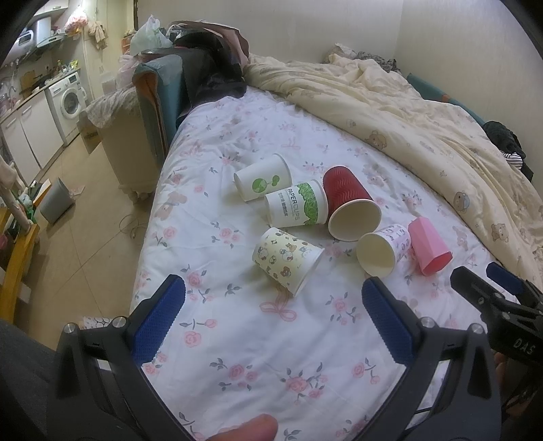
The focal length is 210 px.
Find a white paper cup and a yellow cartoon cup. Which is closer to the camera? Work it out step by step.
White paper cup: at (261, 176), depth ≈ 32.9 cm
Yellow cartoon cup: at (287, 259), depth ≈ 23.0 cm
Depths: 23.0 < 32.9
Answer: yellow cartoon cup
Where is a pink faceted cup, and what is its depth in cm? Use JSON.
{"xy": [429, 245], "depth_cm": 27.4}
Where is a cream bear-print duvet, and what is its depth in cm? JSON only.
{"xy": [424, 112], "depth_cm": 67.5}
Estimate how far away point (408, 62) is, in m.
1.037
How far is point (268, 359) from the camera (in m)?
0.199
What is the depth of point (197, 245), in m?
0.284
